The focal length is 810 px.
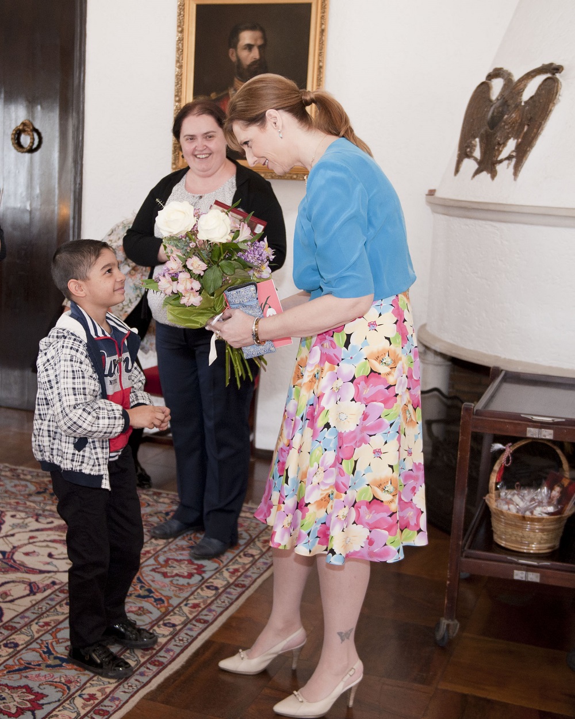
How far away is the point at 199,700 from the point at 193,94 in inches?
132

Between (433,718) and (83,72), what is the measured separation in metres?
4.08

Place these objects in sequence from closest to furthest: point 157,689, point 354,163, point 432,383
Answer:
point 354,163
point 157,689
point 432,383

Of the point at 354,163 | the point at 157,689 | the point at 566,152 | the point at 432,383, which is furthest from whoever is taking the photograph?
the point at 432,383

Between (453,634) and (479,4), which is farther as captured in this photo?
(479,4)

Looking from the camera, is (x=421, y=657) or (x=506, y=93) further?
(x=506, y=93)

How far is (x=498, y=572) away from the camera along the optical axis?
2.77 m

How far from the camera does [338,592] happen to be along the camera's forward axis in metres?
2.28

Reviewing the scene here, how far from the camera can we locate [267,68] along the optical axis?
4.40 meters

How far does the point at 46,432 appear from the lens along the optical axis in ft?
7.70

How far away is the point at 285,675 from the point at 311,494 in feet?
2.35

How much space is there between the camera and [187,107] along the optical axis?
3.18 metres

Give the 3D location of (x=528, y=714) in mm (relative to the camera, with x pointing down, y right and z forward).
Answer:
(1054, 716, 2395)

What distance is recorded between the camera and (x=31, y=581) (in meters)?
3.07

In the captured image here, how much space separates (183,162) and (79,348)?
8.43ft

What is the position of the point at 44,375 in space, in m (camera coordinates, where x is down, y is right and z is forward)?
(0.04, -0.69, 2.29)

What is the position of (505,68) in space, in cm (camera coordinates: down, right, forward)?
(-131, 98, 362)

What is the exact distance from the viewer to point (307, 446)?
2.23 metres

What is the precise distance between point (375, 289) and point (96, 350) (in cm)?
83

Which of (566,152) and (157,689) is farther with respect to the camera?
(566,152)

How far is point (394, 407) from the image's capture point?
219 cm

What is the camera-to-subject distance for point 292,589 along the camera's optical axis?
2441 millimetres

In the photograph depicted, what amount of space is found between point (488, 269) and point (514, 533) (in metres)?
1.27
